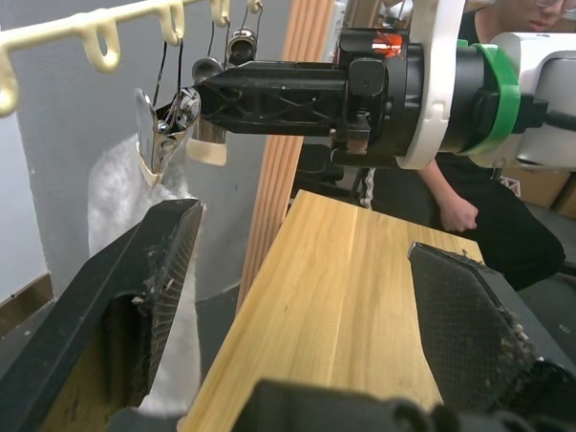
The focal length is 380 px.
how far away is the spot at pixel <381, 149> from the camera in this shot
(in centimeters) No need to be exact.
~17 cm.

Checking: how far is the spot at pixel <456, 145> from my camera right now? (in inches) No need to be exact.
~7 in.

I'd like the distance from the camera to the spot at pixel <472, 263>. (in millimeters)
~83 mm.

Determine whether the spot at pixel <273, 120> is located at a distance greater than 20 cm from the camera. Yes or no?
No.

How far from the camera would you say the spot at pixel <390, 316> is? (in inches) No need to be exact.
~14 in.

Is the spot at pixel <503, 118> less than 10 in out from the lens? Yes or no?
Yes.

